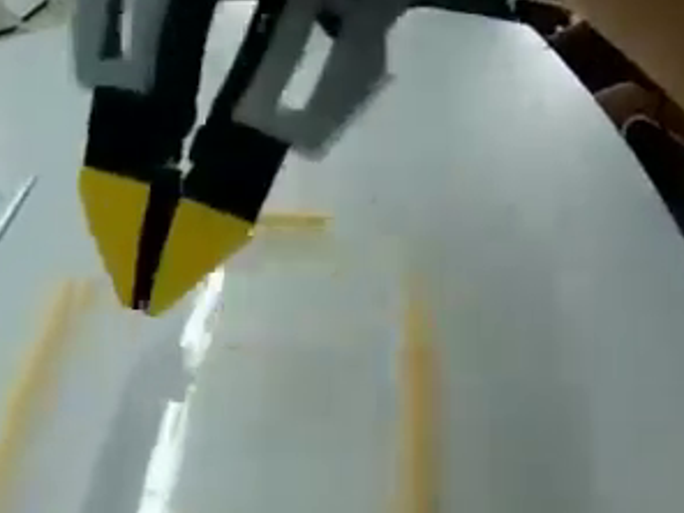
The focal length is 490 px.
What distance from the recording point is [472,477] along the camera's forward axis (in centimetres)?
21.1

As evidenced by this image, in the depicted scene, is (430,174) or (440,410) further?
(430,174)

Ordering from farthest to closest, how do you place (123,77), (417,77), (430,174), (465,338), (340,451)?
(417,77), (430,174), (465,338), (340,451), (123,77)

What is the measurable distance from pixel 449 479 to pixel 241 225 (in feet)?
0.527

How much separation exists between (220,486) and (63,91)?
1.534ft

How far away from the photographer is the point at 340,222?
1.050ft

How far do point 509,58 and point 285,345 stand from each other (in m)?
0.498

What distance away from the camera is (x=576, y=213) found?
0.356 meters

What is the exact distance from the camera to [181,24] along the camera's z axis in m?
0.103

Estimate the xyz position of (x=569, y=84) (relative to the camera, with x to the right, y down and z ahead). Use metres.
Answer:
(0.294, -0.218, 0.534)

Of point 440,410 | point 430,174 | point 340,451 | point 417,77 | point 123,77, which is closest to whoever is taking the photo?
point 123,77

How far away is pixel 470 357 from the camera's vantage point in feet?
0.846

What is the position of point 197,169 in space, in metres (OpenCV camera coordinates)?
(-0.035, -0.022, 0.116)

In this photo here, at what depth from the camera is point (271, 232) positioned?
0.310 meters

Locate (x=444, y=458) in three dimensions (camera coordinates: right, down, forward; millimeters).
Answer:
(54, 92, 217)

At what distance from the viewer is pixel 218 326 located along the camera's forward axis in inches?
10.12

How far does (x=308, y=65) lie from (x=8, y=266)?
35.2 centimetres

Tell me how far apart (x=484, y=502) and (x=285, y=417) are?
4.20 inches

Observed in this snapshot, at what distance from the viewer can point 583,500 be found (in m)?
0.206

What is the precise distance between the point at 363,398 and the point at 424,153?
22.0 centimetres

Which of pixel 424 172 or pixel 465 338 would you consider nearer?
pixel 465 338

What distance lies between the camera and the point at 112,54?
10.4 cm

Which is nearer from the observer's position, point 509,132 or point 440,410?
point 440,410
